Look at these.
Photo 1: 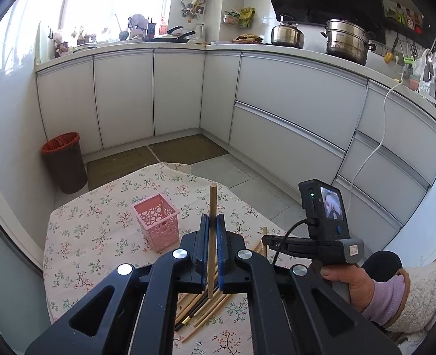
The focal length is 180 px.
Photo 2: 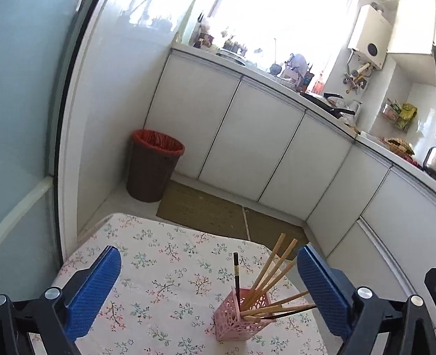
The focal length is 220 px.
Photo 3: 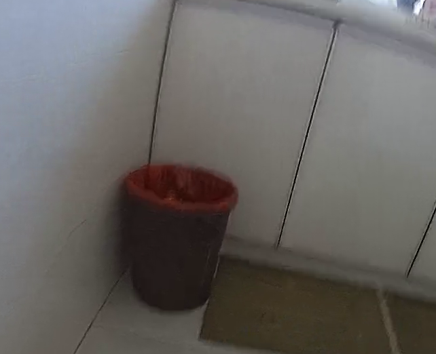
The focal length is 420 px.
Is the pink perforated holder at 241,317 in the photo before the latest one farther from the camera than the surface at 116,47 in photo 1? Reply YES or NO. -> NO
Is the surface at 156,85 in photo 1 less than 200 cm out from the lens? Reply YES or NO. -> YES
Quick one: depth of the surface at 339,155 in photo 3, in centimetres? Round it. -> 107 cm
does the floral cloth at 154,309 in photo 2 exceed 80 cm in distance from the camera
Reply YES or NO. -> NO
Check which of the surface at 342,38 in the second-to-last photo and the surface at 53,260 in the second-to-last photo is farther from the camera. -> the surface at 342,38 in the second-to-last photo
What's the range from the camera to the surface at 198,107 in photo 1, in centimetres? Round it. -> 136 cm
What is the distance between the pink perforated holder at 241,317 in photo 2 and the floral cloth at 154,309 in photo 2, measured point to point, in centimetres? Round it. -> 17 cm
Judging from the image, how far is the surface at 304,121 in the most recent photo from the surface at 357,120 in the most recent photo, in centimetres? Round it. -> 13 cm
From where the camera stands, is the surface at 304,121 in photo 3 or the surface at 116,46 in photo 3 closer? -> the surface at 116,46 in photo 3
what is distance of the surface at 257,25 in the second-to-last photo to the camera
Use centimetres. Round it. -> 147 cm
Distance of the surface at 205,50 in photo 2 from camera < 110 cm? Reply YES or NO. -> NO
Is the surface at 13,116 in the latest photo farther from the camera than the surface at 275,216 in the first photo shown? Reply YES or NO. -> NO
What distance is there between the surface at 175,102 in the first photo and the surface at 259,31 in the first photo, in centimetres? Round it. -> 107 cm
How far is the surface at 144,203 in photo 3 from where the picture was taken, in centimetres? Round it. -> 90 cm
